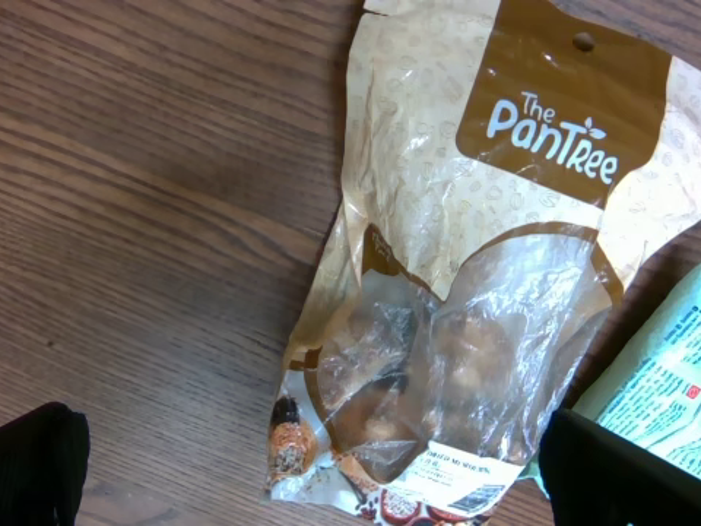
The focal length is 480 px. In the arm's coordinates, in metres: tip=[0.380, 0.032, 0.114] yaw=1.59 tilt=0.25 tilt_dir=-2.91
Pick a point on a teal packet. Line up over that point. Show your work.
Teal packet: at (678, 396)
Going straight down, the gripper lands at: (317, 285)
Gap right in the picture ≈ 0.145 m
Gap up in the picture ≈ -0.037 m
Picture right, in the arm's axes = (cos(yaw), sin(yaw)) = (cos(1.59), sin(1.59)) = (-0.019, 1.000)
Picture up, in the arm's axes = (-sin(yaw), cos(yaw)) = (-1.000, -0.019)
Move = gap right × picture right + gap up × picture up = 0.145 × (-0.019, 1.000) + (-0.037) × (-1.000, -0.019) = (0.034, 0.146) m
New position = tip + move = (0.380, 0.032) + (0.034, 0.146) = (0.414, 0.178) m
Distance to move = √(0.034² + 0.146²) = 0.150 m
Lined up to begin with (within 0.02 m)? 0.150 ≥ 0.02, so no
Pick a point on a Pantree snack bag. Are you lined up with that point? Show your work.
Pantree snack bag: at (545, 139)
Going straight down, the gripper lands at: (317, 285)
Gap right in the picture ≈ 0.076 m
Gap up in the picture ≈ 0.062 m
Picture right, in the arm's axes = (cos(yaw), sin(yaw)) = (cos(1.59), sin(1.59)) = (-0.019, 1.000)
Picture up, in the arm's axes = (-sin(yaw), cos(yaw)) = (-1.000, -0.019)
Move = gap right × picture right + gap up × picture up = 0.076 × (-0.019, 1.000) + 0.062 × (-1.000, -0.019) = (-0.063, 0.075) m
New position = tip + move = (0.380, 0.032) + (-0.063, 0.075) = (0.317, 0.107) m
Distance to move = √((-0.063)² + 0.075²) = 0.098 m
Lined up (within 0.02 m)? 0.098 ≥ 0.02, so no
